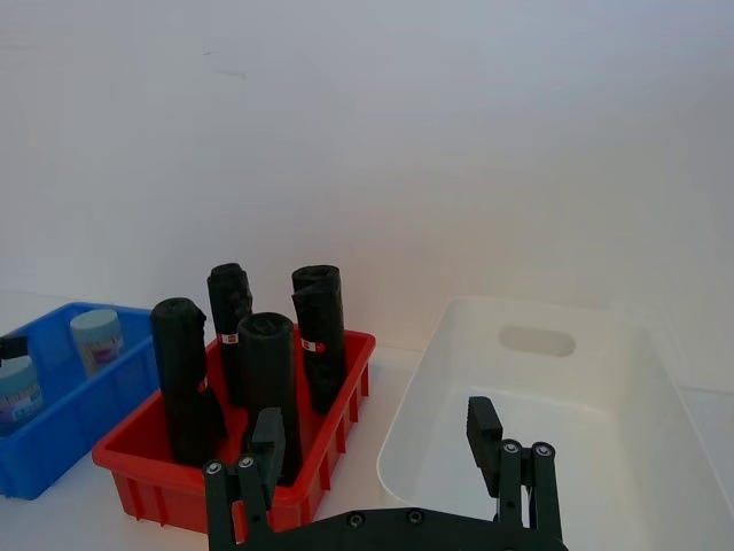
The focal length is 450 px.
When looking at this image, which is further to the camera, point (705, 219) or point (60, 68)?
point (60, 68)

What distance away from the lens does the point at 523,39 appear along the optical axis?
0.450 m

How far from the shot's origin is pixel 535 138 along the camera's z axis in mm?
480

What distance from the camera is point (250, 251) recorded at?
632 mm

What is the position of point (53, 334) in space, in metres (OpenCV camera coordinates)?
(-0.393, 0.074, 0.564)

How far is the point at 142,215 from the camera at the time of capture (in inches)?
25.93

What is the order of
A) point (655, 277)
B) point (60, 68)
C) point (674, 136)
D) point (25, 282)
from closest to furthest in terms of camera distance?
point (674, 136) → point (655, 277) → point (60, 68) → point (25, 282)

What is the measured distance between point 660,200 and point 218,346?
49.5 cm

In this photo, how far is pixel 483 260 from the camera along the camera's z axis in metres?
0.546

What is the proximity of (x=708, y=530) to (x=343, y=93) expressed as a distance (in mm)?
496

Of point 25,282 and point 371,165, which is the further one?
point 25,282

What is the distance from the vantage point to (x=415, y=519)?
0.113 metres

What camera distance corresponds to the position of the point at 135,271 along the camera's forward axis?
27.68 inches

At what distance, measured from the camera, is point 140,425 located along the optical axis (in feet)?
1.276

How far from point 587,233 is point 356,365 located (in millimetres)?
295

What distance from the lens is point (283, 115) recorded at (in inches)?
21.57

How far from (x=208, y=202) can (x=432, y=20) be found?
0.365m

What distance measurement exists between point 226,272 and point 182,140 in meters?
0.250

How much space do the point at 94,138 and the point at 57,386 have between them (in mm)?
340

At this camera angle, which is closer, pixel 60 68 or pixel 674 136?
pixel 674 136

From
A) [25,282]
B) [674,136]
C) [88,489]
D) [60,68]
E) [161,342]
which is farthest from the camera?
[25,282]

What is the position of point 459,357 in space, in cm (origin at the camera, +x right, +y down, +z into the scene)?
(10.7, 9.3, 51.4)

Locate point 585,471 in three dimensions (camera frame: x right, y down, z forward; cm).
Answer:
(20.2, 17.9, 41.0)
